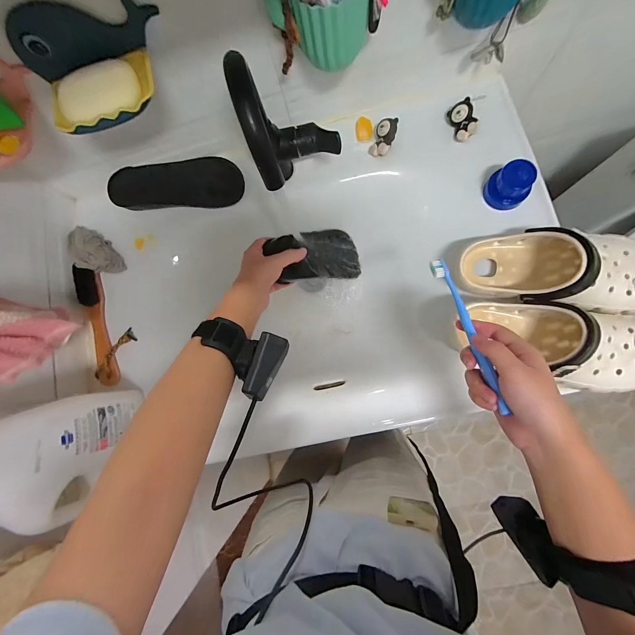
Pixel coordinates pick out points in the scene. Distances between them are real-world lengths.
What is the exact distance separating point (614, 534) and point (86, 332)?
2.256 ft

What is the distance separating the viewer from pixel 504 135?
0.456 m

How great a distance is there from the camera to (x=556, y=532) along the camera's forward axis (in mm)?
236

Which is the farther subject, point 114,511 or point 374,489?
point 374,489

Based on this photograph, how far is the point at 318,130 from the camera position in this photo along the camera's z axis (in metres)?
0.433

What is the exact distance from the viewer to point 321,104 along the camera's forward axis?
475 millimetres

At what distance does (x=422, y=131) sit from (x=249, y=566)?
0.684m

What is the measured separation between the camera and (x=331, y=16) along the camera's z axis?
0.305m

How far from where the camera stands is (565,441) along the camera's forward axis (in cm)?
23.0

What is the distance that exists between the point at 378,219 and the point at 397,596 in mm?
525

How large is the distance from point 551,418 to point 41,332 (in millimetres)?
593

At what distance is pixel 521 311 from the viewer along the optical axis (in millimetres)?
420

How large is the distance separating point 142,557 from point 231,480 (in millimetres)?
850

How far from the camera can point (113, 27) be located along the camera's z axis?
31.8 centimetres

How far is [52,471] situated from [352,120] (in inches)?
25.53

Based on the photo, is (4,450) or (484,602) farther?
(484,602)

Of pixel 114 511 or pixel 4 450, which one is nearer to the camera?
pixel 114 511

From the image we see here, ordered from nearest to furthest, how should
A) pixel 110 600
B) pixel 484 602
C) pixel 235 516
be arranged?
pixel 110 600 < pixel 235 516 < pixel 484 602

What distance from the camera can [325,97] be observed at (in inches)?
18.34

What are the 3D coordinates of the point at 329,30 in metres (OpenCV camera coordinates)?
(0.013, -0.312, 0.319)

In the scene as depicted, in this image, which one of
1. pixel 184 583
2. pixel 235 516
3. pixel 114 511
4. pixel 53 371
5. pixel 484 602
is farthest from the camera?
pixel 484 602

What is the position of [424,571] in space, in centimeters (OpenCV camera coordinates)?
(11.3, 26.7, 30.8)

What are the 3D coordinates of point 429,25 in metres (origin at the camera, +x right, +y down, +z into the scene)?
(0.150, -0.391, 0.392)
